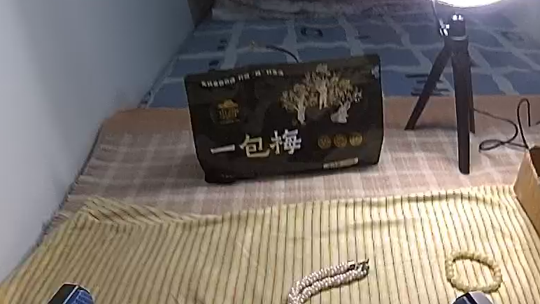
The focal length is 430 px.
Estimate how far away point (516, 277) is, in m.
0.377
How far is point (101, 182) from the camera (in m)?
0.574
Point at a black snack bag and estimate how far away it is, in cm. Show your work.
Position in the image: (287, 117)
Edge pixels: (192, 129), (382, 107)
Size in pixels = √((382 - 192)² + (129 - 107)²) = 191 px
Actual size ≈ 23.6 cm
Distance = focal length × actual size / size in pixels = 430 × 23.6 / 191 = 53.1 cm
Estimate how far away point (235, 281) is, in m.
0.413
